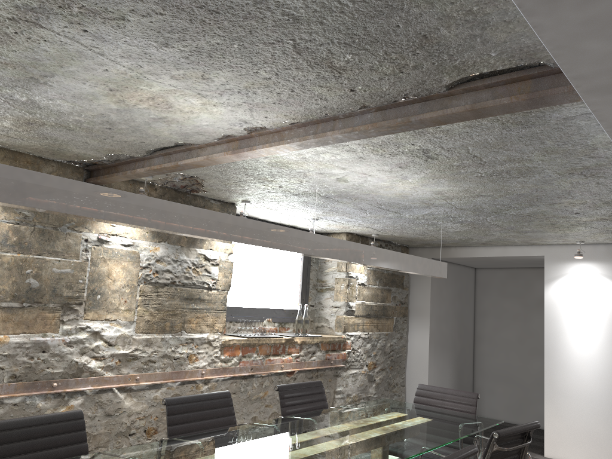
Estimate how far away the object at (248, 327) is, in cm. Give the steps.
Edges: (237, 327), (260, 327)
Actual size ≈ 19.3 cm
Size in the image = 260 − 237 = 23 px
Focal length ≈ 530 px
Depth = focal length × actual size ÷ size in the image = 530 × 19.3 ÷ 23 = 444.7 cm
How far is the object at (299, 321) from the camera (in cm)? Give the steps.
Edges: (300, 304), (298, 335)
Actual size ≈ 29.4 cm
Size in the image = √((300 − 298)² + (335 − 304)²) = 31 px
Depth = focal length × actual size ÷ size in the image = 530 × 29.4 ÷ 31 = 502.6 cm
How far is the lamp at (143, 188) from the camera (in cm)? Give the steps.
Edges: (148, 177), (142, 195)
Actual size ≈ 12.2 cm
Size in the image = √((148 − 142)² + (195 − 177)²) = 19 px
Depth = focal length × actual size ÷ size in the image = 530 × 12.2 ÷ 19 = 340.3 cm
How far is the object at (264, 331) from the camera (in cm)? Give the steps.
Edges: (253, 330), (275, 331)
Actual size ≈ 19.4 cm
Size in the image = √((275 − 253)² + (331 − 330)²) = 22 px
Depth = focal length × actual size ÷ size in the image = 530 × 19.4 ÷ 22 = 467.4 cm
